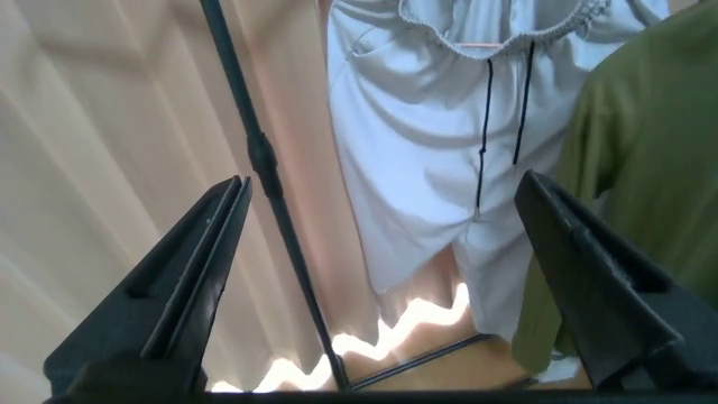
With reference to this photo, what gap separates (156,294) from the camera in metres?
0.097

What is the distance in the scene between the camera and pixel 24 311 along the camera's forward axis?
0.723 m

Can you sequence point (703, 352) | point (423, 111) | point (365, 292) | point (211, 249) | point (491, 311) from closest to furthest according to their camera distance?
point (703, 352) < point (211, 249) < point (423, 111) < point (491, 311) < point (365, 292)

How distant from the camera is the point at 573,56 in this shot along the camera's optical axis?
1.312ft

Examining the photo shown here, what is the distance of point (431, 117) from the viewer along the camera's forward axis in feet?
1.858

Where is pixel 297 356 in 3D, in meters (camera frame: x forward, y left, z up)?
(1.043, 0.154, -0.434)

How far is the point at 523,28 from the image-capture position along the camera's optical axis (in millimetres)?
436

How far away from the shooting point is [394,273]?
770mm

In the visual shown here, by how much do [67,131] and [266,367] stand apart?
834mm

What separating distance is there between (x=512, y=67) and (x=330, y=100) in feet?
0.962

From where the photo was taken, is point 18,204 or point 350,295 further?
point 350,295

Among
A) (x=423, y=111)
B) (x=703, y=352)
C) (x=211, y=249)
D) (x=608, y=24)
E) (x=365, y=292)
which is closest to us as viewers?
(x=703, y=352)

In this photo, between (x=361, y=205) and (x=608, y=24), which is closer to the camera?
(x=608, y=24)

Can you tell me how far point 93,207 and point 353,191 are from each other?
0.473 metres

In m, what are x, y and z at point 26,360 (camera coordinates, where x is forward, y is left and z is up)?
(0.791, 0.695, -0.338)

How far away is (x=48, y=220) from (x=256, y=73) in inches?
17.71

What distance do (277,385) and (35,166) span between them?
84.3 centimetres

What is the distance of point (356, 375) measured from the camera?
1.097 meters

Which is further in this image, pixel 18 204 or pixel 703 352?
pixel 18 204

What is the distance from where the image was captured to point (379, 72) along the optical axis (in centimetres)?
55.5

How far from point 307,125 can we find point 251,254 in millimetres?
334

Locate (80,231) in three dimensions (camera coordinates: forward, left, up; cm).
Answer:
(68.9, 50.8, -5.4)

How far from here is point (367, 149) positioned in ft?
2.064
